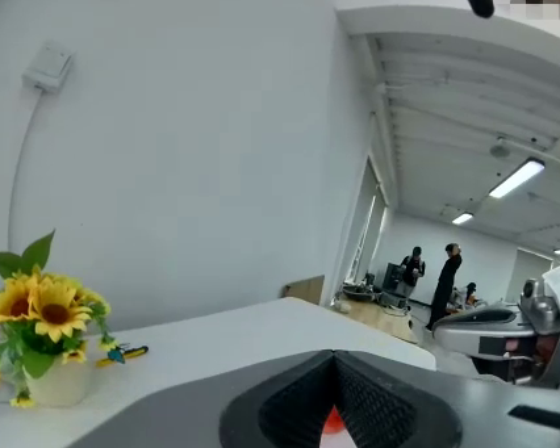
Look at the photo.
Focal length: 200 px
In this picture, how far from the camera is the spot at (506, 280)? About 258.2 cm.
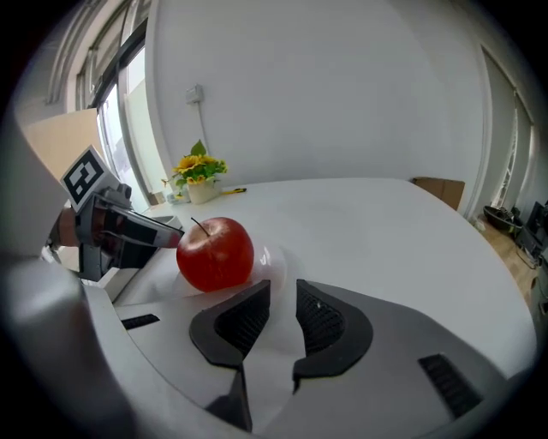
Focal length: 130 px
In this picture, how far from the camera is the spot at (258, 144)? About 53.8 cm.
